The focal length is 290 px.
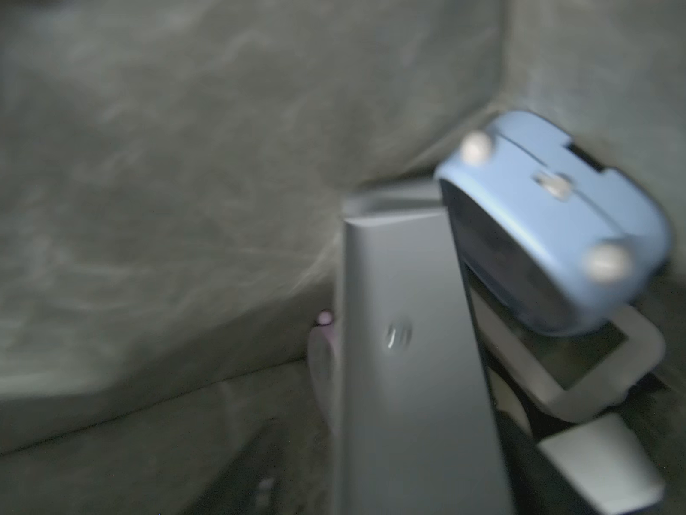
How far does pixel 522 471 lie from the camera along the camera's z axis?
6.9 centimetres

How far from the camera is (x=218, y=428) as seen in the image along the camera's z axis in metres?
0.191

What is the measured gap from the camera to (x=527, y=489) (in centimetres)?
6.6

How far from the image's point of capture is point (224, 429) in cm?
19.1

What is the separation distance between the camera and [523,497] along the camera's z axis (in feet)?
0.225

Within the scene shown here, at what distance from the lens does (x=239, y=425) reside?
0.196 m

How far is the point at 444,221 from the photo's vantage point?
126mm

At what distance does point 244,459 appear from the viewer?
3.99 inches
